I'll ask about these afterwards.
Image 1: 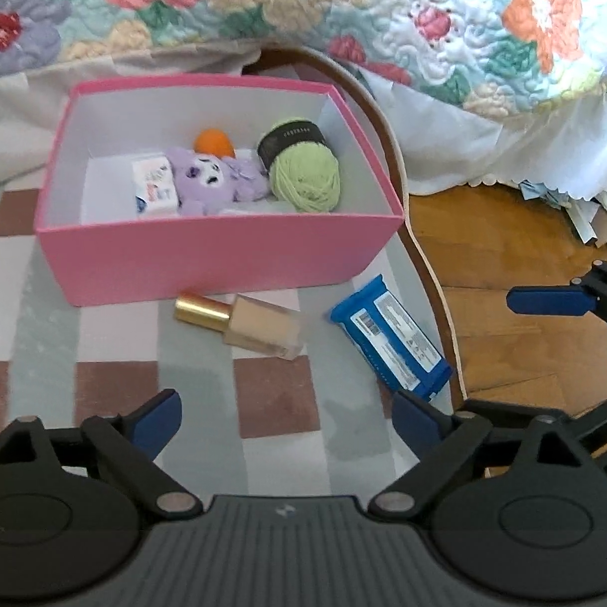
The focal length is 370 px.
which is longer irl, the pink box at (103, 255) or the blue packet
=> The pink box.
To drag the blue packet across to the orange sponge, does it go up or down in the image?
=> Up.
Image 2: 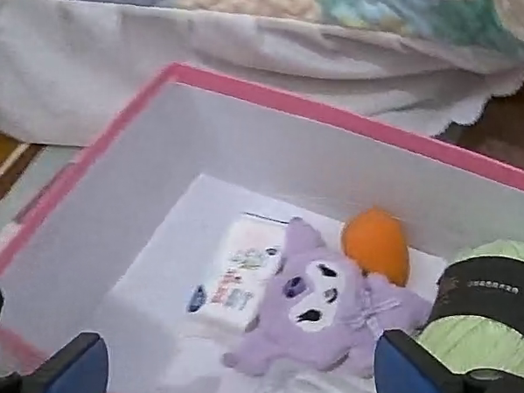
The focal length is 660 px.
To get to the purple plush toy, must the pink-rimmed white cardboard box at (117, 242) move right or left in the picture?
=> Right.
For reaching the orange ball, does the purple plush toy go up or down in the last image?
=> Up.
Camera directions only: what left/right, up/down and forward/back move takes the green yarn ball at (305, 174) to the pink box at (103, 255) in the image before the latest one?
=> Left 14.7 cm; down 9.3 cm; back 10.7 cm.
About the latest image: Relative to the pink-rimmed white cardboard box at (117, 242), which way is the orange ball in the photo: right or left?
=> Right.
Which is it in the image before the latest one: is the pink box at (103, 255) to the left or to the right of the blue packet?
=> Left.
